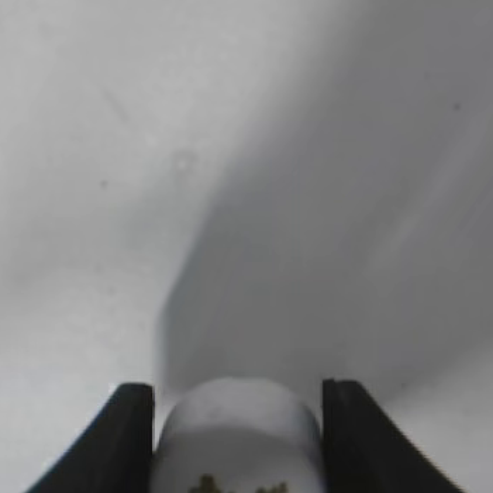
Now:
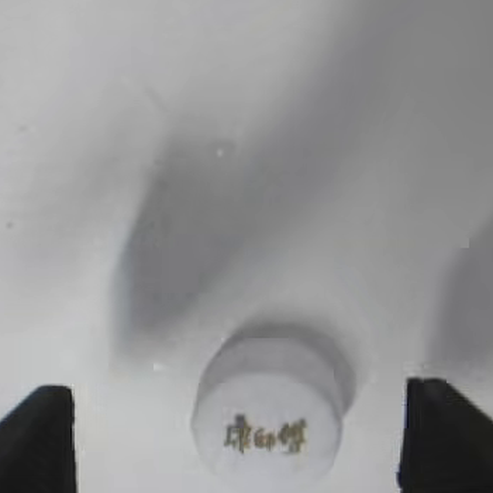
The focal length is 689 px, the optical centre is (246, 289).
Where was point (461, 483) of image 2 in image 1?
on the gripper
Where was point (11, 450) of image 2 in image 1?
on the gripper
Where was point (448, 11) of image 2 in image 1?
out of view
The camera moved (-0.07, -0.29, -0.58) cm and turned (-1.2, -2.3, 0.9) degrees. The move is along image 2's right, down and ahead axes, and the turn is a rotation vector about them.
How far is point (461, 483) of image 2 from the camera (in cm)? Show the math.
Same point in image 1: it moves with the camera, so can't triangulate
Depth ≈ 9.3 cm
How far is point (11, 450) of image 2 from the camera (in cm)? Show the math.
Same point in image 1: it moves with the camera, so can't triangulate
Depth ≈ 9.3 cm
